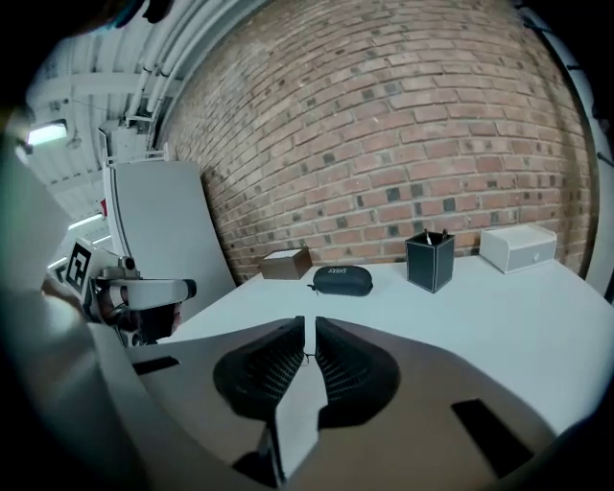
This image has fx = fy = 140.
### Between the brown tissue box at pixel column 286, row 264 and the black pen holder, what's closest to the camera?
The black pen holder.

